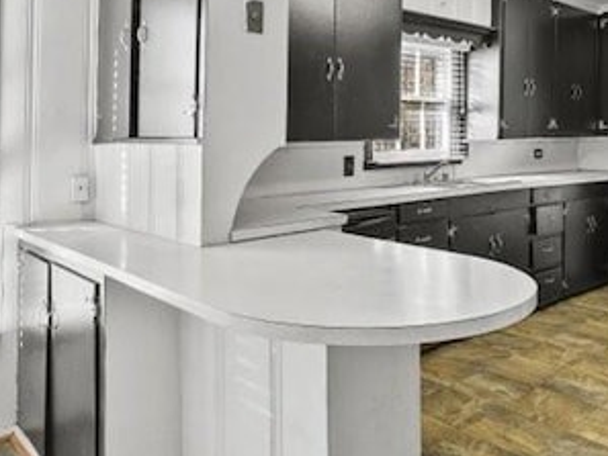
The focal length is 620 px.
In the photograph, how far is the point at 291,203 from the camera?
137 inches

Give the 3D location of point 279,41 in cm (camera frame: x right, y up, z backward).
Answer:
(-8, 66, -212)

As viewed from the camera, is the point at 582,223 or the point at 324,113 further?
the point at 582,223

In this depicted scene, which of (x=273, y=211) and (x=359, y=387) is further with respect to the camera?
(x=273, y=211)

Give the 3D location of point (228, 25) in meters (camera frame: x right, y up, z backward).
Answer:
(-0.25, 0.67, -1.97)

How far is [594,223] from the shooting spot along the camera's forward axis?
4.85 meters

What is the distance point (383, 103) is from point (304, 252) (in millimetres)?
1618

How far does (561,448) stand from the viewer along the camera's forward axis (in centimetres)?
261

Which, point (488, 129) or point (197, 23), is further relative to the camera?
point (488, 129)

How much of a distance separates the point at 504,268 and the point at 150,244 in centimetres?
118

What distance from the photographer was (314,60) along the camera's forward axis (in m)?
3.00

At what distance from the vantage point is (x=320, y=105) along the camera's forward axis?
10.1 ft

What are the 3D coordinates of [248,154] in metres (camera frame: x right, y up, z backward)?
(-0.18, 0.26, -2.11)

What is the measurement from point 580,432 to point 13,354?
7.83ft

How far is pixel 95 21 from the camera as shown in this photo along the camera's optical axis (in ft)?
8.92

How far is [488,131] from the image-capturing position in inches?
173

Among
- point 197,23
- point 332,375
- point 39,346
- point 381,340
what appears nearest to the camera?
point 381,340

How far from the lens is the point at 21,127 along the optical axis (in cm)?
264

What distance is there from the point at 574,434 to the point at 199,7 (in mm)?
2284

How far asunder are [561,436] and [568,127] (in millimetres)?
2978

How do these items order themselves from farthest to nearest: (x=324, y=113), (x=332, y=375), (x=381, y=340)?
(x=324, y=113) → (x=332, y=375) → (x=381, y=340)

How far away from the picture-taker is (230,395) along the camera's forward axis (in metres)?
1.93

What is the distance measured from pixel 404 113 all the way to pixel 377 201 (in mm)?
1116
